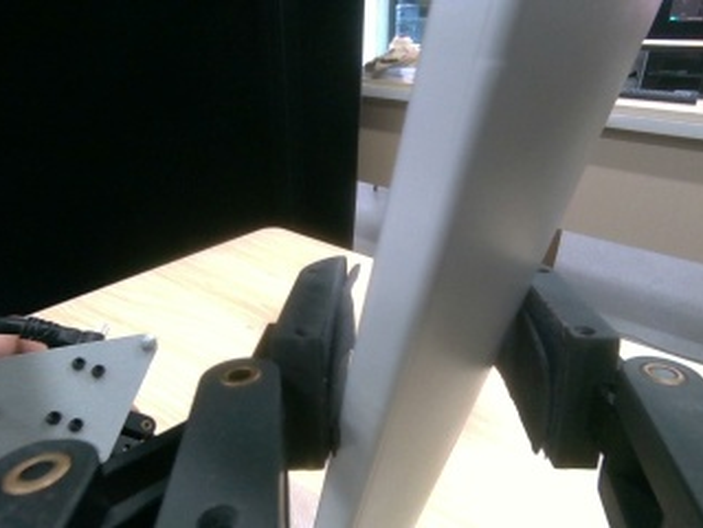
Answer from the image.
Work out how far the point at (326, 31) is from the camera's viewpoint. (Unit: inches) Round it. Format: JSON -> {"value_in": 48}
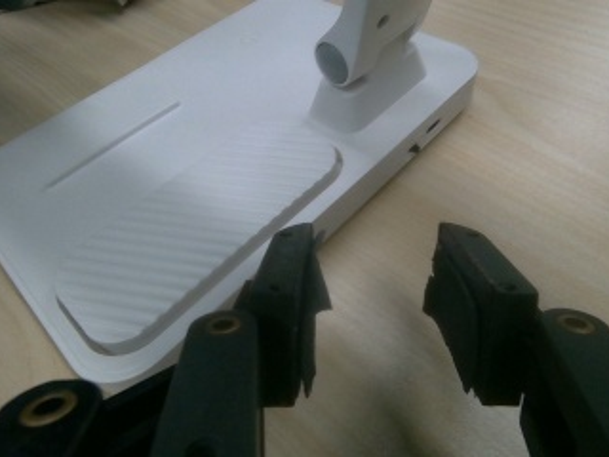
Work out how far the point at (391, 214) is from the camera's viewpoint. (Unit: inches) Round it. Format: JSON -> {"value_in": 6}
